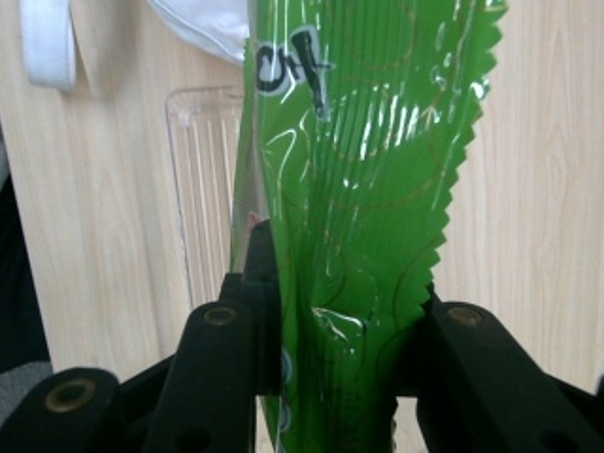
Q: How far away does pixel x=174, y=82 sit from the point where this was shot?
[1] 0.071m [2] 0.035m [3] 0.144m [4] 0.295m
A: 4
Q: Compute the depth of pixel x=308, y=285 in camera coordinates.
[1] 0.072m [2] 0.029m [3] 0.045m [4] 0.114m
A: 1
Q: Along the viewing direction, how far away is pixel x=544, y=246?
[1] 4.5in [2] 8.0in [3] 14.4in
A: 3
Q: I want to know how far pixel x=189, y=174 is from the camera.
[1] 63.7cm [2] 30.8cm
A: 2
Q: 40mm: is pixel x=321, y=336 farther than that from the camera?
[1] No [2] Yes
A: 2
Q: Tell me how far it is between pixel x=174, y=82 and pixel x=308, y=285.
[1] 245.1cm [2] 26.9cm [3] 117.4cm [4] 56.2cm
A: 2
